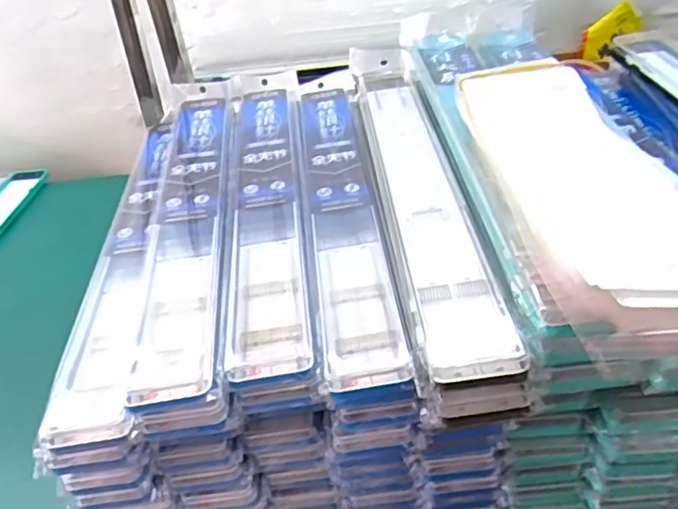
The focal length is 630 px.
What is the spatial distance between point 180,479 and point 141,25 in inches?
19.44

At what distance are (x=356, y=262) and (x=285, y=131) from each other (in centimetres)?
21.3

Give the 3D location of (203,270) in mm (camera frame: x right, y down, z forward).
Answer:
(-103, 12, 482)

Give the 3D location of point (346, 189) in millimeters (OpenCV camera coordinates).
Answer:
(6, -55, 532)

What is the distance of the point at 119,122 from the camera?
3.009ft

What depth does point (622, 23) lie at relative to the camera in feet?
2.72

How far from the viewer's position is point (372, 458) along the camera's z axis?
43.1cm

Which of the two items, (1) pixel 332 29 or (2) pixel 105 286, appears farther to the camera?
(1) pixel 332 29

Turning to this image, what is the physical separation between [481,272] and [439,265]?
3.0 centimetres

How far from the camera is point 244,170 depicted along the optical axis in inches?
22.82

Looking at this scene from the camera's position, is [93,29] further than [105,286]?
Yes

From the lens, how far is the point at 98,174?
0.97 m

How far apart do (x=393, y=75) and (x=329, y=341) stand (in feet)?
1.24

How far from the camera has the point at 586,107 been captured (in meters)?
0.44

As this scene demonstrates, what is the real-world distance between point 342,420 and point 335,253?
5.29 inches

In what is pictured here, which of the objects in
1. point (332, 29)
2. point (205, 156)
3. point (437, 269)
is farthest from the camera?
point (332, 29)

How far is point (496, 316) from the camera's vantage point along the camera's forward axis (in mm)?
383

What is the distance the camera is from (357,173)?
21.74 inches

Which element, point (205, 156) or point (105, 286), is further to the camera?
point (205, 156)

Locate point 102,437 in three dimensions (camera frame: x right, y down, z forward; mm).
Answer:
(-144, 112, 388)

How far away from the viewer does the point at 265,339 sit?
0.42 meters

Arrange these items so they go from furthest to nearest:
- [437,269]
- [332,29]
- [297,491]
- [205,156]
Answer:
[332,29], [205,156], [297,491], [437,269]

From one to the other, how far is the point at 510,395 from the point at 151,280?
0.27m
